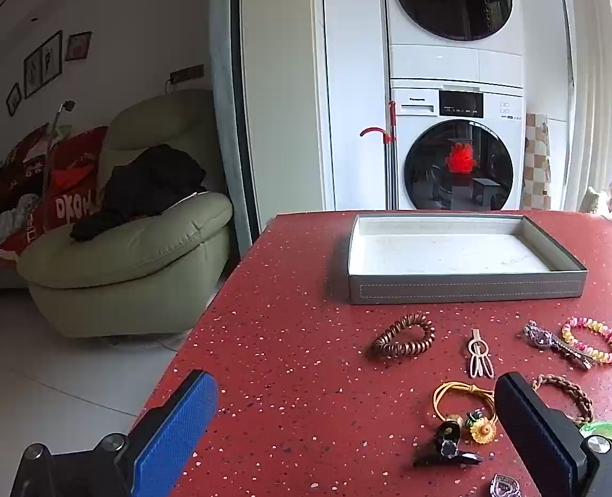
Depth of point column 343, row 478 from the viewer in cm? 17.1
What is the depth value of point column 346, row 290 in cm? 39.0
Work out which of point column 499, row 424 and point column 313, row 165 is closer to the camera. point column 499, row 424
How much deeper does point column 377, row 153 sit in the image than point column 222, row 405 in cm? 114.0
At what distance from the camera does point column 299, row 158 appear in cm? 114.6
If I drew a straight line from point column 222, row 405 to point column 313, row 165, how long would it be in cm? 99.9
